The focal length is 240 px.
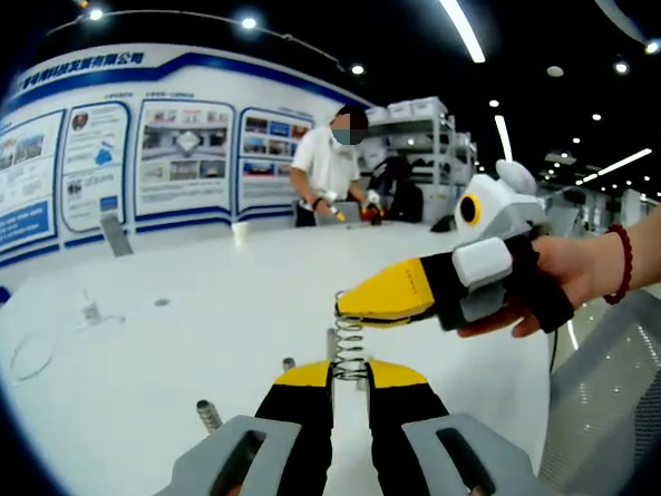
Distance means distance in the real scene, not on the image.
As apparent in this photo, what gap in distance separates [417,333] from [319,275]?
12.21 inches

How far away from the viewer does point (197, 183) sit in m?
1.86

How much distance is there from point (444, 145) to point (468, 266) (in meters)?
3.50

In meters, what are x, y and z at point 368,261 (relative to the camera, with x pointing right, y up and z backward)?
(0.116, -0.041, -0.719)

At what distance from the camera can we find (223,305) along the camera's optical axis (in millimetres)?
405

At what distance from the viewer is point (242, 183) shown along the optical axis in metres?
2.19

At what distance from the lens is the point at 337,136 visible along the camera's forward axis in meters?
1.46

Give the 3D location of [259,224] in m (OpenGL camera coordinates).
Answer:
(-0.760, 0.248, -2.430)

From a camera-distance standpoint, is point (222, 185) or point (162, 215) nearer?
point (162, 215)

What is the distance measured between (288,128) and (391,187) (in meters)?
1.37

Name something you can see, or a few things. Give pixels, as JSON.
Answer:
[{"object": "spring", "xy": [349, 346]}]

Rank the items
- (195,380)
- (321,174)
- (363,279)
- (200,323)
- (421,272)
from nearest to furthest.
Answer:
(421,272)
(195,380)
(200,323)
(363,279)
(321,174)

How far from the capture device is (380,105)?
3.53m

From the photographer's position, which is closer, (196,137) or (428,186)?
(196,137)

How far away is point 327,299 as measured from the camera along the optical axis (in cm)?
45.2

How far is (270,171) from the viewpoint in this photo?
2.38 meters

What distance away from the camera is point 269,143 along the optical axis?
7.522ft

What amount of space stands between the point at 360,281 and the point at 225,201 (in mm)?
1966
